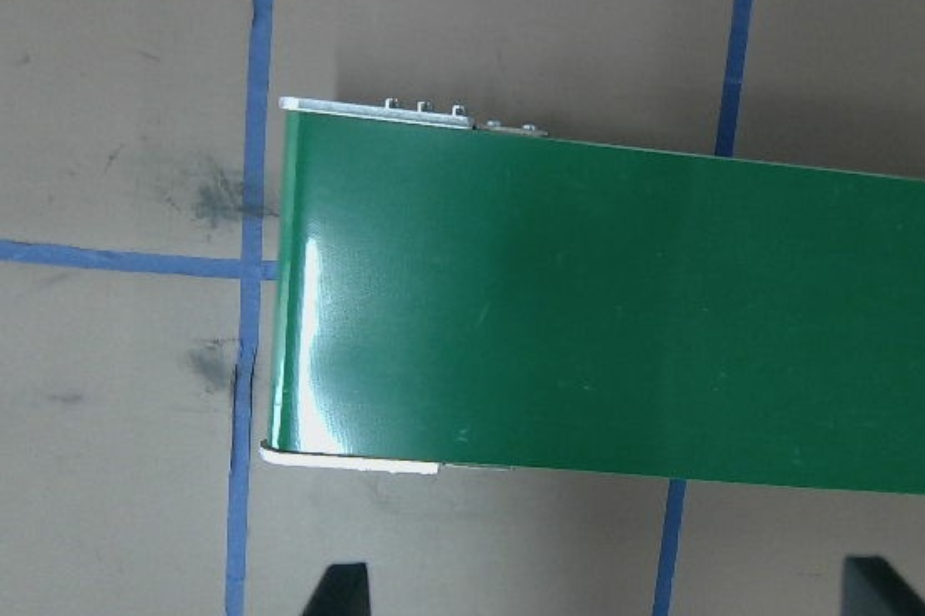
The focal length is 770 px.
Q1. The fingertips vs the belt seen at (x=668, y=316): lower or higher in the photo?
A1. lower

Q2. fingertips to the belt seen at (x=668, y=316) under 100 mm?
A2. no

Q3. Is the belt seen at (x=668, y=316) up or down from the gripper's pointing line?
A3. up

